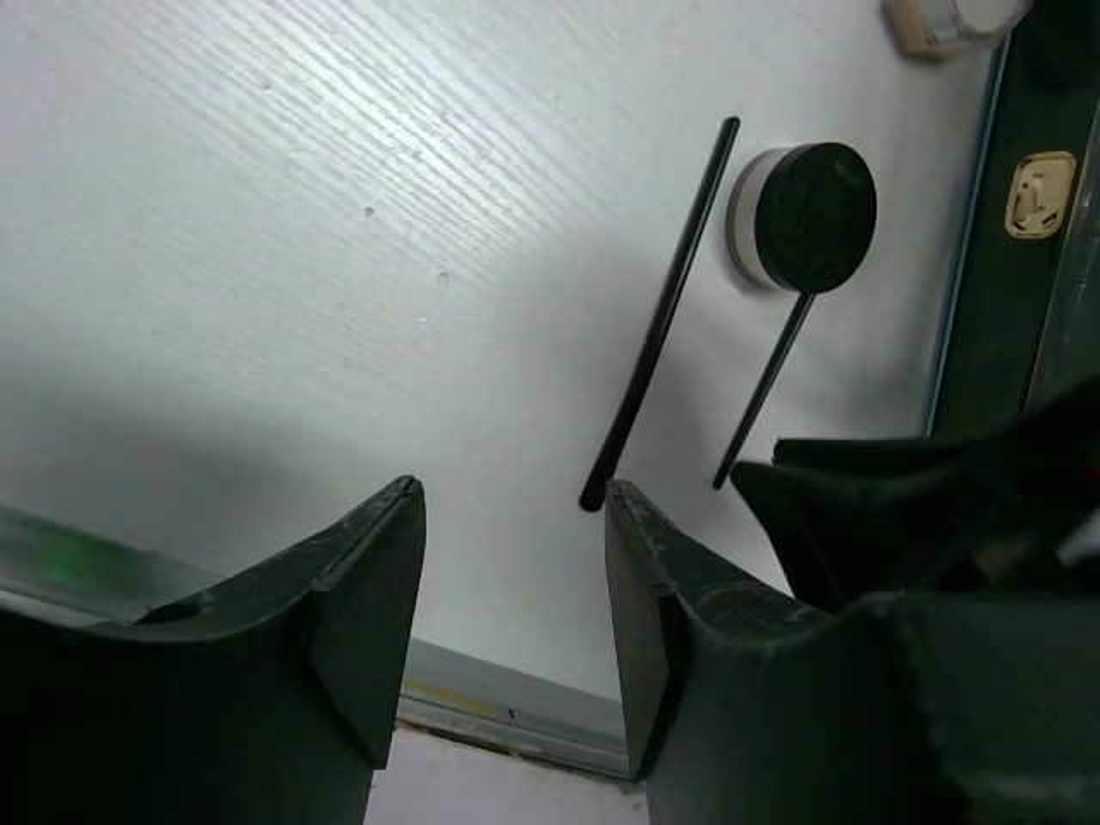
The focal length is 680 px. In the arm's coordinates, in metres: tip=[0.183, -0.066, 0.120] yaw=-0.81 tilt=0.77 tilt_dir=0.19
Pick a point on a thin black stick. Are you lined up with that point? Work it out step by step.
Thin black stick: pixel (612, 447)
Spot straight below the gripper: (380, 394)
Error right in the picture ~ 0.098 m
Error up in the picture ~ -0.033 m
Picture right, in the arm's axes = (cos(yaw), sin(yaw)) = (cos(-0.81), sin(-0.81)) = (0.689, -0.724)
Picture up, in the arm's axes = (-sin(yaw), cos(yaw)) = (0.724, 0.689)
Move = error right * picture right + error up * picture up = 0.098 * (0.689, -0.724) + (-0.033) * (0.724, 0.689) = (0.044, -0.094) m
Target = tip + move = (0.183, -0.066) + (0.044, -0.094) = (0.227, -0.160) m
Length of the move = sqrt(0.044**2 + (-0.094)**2) = 0.104 m
Lined up (within 0.02 m)? 0.104 >= 0.02, so no
